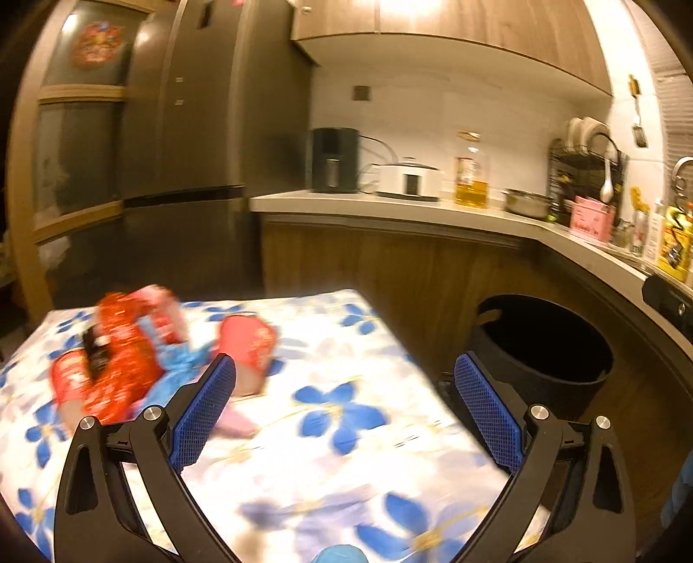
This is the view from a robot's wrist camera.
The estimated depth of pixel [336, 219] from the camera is 84.9 centimeters.
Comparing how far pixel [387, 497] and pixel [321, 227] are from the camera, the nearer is pixel [387, 497].
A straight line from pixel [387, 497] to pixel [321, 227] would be 80.1 centimeters long.
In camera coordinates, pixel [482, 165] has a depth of 96.8 centimeters.
